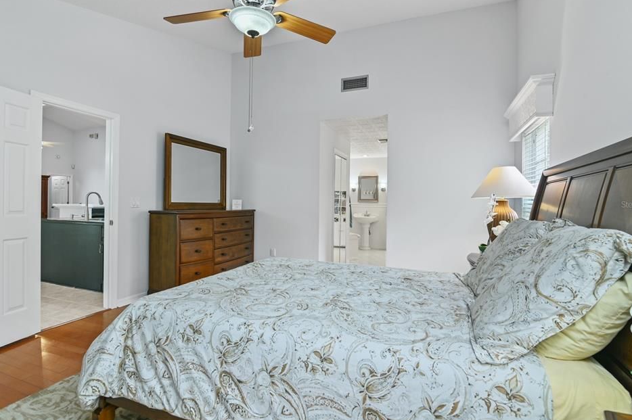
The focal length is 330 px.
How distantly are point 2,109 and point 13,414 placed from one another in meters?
2.19

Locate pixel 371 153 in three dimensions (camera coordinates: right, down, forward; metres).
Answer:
(1.39, -1.42, 8.21)

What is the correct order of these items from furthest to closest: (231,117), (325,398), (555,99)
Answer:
(231,117), (555,99), (325,398)

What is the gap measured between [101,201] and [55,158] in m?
1.33

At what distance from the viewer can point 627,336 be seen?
1.04m

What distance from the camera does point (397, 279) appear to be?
2.02 metres

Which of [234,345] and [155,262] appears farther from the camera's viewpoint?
[155,262]

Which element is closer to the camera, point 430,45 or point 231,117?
point 430,45

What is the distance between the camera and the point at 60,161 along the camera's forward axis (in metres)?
6.70

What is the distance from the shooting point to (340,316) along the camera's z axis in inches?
54.0

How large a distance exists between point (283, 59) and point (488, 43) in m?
2.55

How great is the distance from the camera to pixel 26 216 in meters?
2.72

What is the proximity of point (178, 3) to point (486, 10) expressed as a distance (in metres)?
3.29

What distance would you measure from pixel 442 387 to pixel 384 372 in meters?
0.18

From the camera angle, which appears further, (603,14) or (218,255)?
(218,255)

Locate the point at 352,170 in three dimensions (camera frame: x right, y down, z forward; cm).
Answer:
(102, -111, 918)

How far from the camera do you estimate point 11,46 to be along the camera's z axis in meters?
2.67

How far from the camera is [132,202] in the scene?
3.66 meters

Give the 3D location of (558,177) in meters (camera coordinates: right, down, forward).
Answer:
(1.51, -0.20, 2.04)

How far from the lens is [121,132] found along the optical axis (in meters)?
3.54

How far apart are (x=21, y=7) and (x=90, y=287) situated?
3.03m

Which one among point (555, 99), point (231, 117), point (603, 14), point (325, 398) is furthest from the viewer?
point (231, 117)

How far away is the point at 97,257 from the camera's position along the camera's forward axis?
3974 mm
